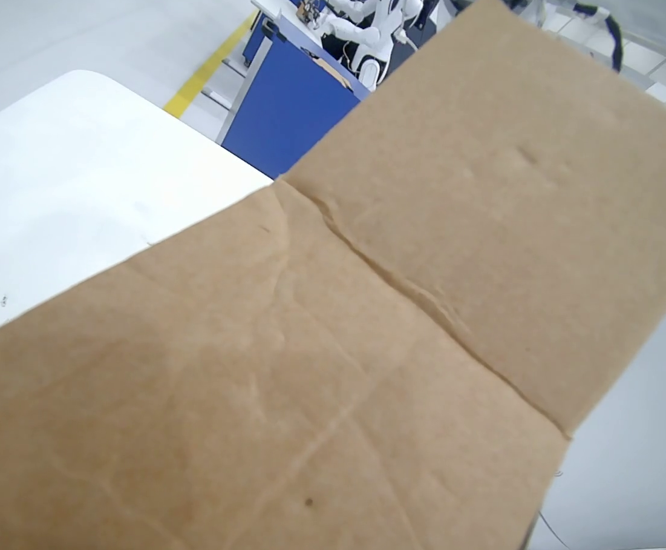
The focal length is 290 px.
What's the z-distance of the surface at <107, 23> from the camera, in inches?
Around 69 in
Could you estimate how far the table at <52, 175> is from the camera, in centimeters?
Around 31 cm
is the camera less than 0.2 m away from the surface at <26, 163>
Nope
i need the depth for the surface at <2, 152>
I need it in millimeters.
Around 286 mm
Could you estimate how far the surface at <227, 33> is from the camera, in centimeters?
Around 280 cm
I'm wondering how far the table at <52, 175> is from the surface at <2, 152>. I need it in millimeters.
Around 56 mm
